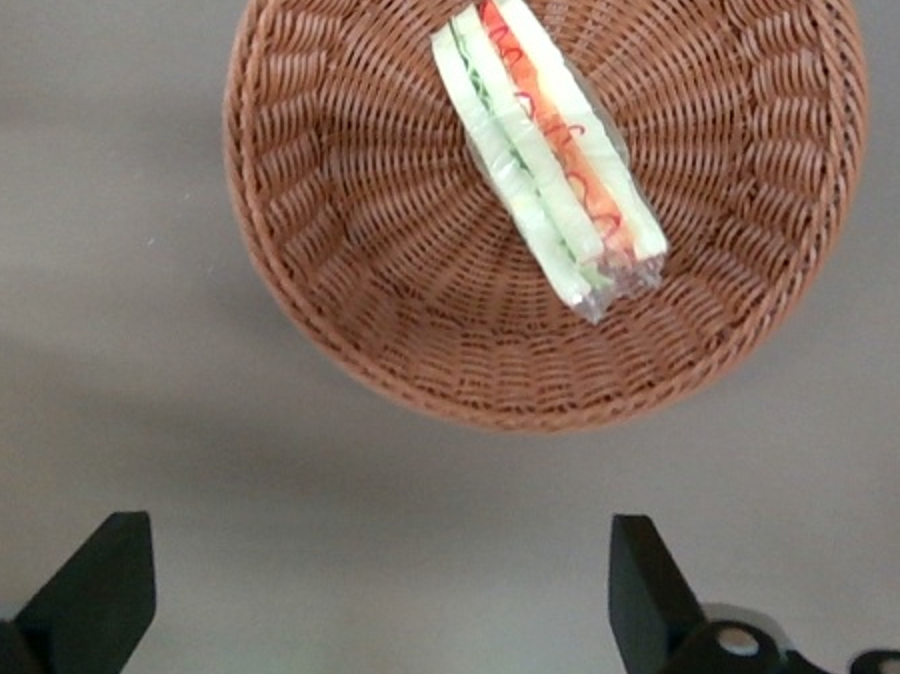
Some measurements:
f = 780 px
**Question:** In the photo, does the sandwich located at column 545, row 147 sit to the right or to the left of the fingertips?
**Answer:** Right.

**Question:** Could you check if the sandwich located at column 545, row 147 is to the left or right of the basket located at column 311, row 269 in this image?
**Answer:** Right.

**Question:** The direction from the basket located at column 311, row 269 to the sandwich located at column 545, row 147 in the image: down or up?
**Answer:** Up.

